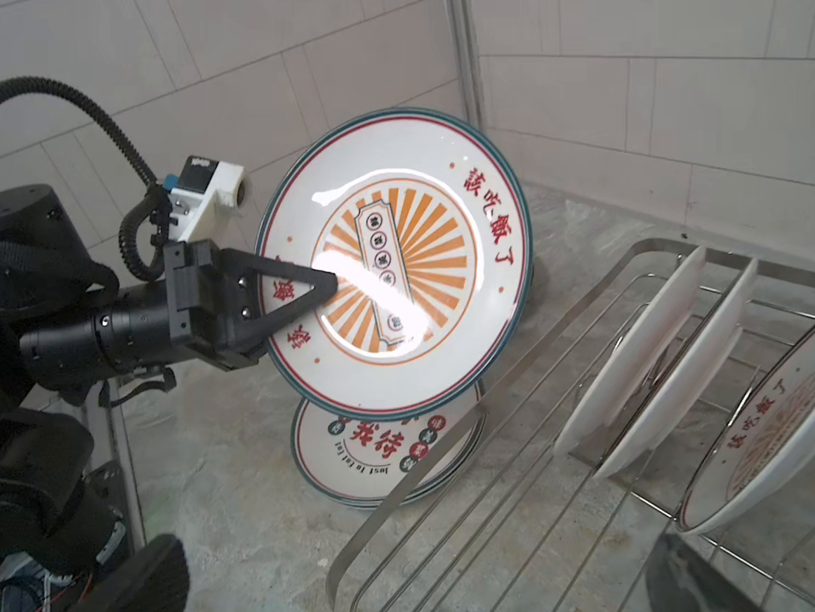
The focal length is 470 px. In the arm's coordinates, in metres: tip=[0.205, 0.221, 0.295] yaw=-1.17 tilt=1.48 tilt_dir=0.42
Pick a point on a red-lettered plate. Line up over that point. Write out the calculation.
Red-lettered plate: at (398, 209)
Where the gripper would land: below the picture
Error right in the picture ≈ -0.009 m
Error up in the picture ≈ 0.266 m
Picture right, in the arm's axes = (cos(yaw), sin(yaw)) = (cos(-1.17), sin(-1.17)) = (0.390, -0.921)
Picture up, in the arm's axes = (-sin(yaw), cos(yaw)) = (0.921, 0.390)
Move = error right * picture right + error up * picture up = -0.009 * (0.390, -0.921) + 0.266 * (0.921, 0.390) = (0.241, 0.112) m
Target = tip + move = (0.205, 0.221) + (0.241, 0.112) = (0.446, 0.333) m
Distance to move = sqrt(0.241^2 + 0.112^2) = 0.266 m
Lined up before the move (within 0.02 m)? 0.266 >= 0.02, so no
